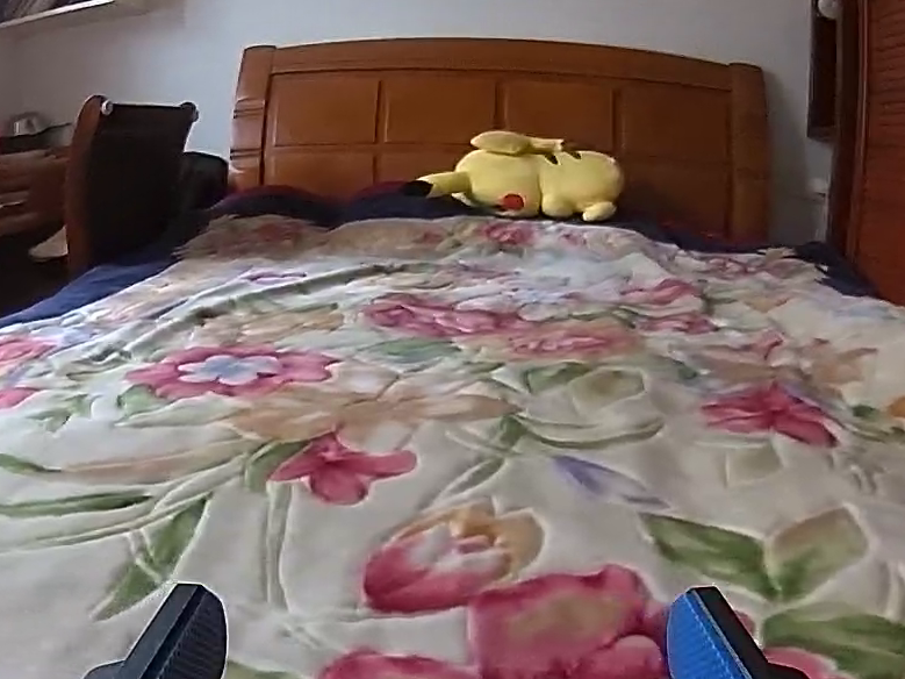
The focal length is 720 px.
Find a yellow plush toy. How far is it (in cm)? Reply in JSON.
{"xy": [519, 174], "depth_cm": 154.5}
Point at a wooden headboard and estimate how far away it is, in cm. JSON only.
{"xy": [338, 118], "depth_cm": 175.0}
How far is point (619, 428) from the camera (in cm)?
57.2
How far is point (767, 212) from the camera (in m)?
1.704
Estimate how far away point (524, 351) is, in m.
0.781
